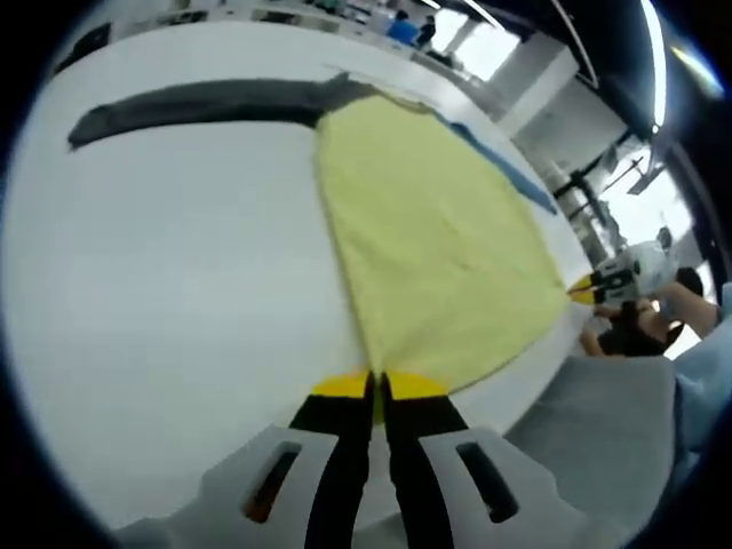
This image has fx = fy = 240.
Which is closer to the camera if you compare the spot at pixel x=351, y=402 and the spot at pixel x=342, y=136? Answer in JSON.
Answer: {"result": "spot at pixel x=351, y=402"}
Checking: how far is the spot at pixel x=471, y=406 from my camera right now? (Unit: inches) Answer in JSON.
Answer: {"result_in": 5.7}
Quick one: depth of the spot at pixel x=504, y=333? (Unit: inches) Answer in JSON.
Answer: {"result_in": 7.6}
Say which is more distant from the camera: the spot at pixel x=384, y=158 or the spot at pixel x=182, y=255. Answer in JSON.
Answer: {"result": "spot at pixel x=384, y=158"}
